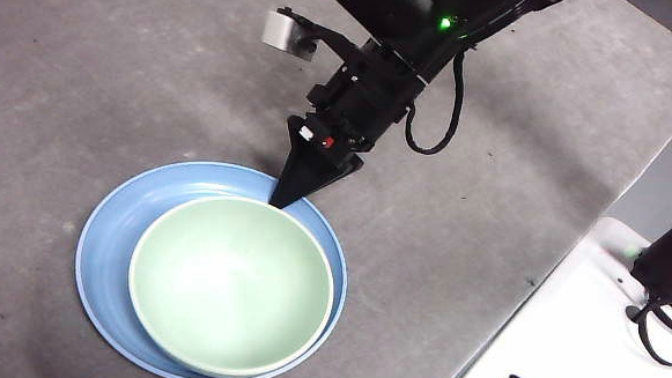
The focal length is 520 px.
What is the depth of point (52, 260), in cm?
39.6
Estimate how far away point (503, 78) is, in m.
0.656
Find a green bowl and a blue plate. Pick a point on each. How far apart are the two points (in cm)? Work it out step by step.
Green bowl: pixel (230, 278), depth ~ 41.5 cm
Blue plate: pixel (120, 219), depth ~ 41.1 cm
Gap across the image ~ 9.6 cm
Depth gap = 41.5 - 41.1 = 0.4 cm
Total distance = sqrt(gap across the image**2 + depth gap**2) = sqrt(9.6**2 + 0.4**2) = 9.6 cm
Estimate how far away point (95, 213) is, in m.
0.389
